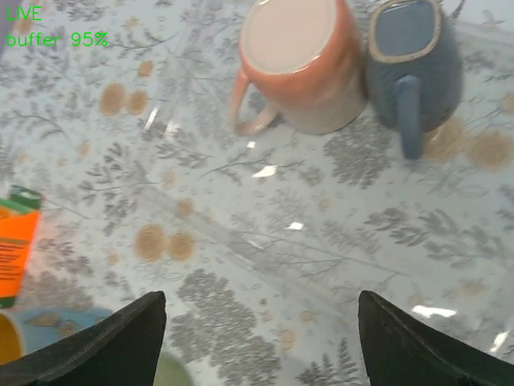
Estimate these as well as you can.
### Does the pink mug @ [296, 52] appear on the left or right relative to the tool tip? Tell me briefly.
Going by the photo, right.

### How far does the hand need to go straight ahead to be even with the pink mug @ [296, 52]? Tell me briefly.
The pink mug @ [296, 52]: 0.198 m.

